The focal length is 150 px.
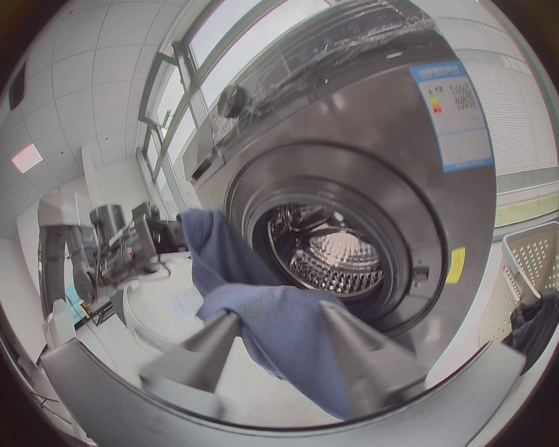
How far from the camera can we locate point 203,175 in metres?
0.341

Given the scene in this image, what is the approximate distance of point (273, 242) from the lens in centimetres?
43.6

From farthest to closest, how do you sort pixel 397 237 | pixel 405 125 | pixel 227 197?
pixel 227 197 → pixel 397 237 → pixel 405 125

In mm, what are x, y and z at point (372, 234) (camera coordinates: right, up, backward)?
(121, -15, -178)

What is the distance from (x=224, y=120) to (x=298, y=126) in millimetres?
146

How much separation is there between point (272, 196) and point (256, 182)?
0.043 meters

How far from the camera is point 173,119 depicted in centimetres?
156.1

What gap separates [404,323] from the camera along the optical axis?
191mm

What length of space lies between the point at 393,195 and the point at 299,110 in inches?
5.87

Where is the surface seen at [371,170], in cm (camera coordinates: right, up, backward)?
(10.3, 5.8, -14.9)

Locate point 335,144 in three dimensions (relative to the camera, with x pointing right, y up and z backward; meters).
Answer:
(0.064, 0.090, -0.158)

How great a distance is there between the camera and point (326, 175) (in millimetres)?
187

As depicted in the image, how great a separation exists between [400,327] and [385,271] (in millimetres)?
146

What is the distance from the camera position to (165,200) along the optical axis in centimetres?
286.8

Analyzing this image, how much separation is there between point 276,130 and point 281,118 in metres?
0.018

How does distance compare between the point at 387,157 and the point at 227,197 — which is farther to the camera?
the point at 227,197

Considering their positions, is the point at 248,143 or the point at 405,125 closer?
the point at 405,125

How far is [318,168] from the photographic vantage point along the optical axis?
0.189m

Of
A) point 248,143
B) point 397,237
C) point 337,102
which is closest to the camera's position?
point 337,102

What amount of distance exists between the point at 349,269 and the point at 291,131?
1.739ft

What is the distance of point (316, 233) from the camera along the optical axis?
61.0 centimetres

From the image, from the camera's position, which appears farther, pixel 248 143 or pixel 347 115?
pixel 248 143

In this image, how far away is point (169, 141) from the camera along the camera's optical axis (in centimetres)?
189.7
